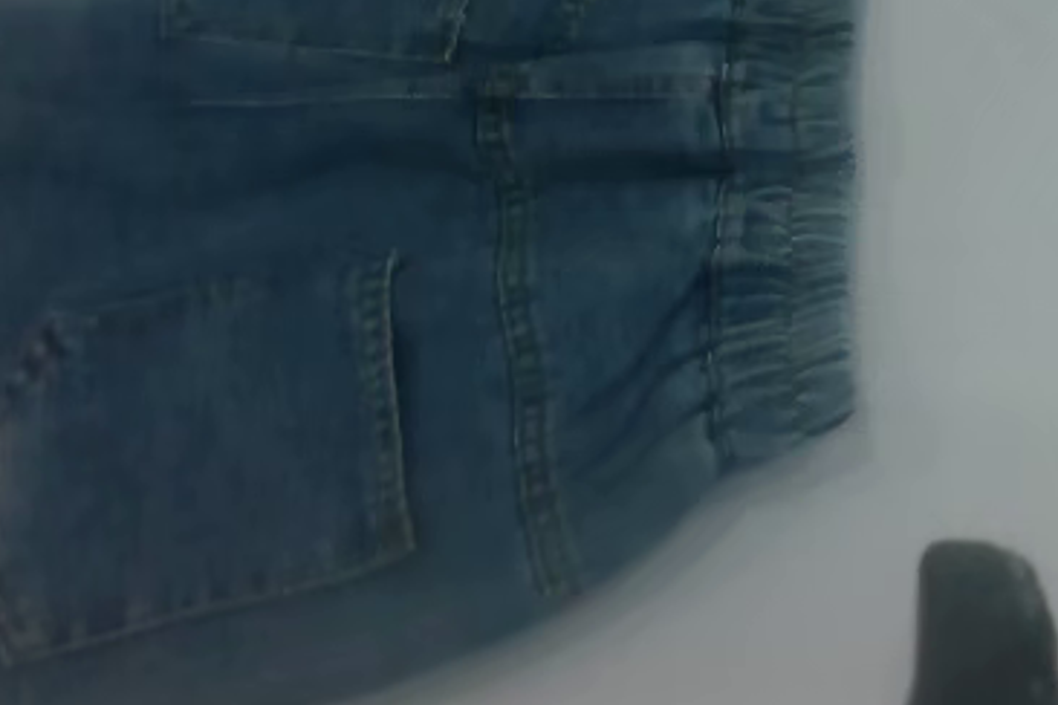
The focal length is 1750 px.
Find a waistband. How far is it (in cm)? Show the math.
Pixel: (787, 180)
Edges: (729, 175), (850, 179)
Apparent span = sqrt((850 - 729)^2 + (179 - 175)^2) = 121 px
Physical span ≈ 3.7 cm
Depth = focal length * physical span / apparent span = 1750 * 3.7 / 121 = 53.5 cm
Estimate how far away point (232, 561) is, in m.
0.482
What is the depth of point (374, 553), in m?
0.477
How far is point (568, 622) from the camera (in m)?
0.488
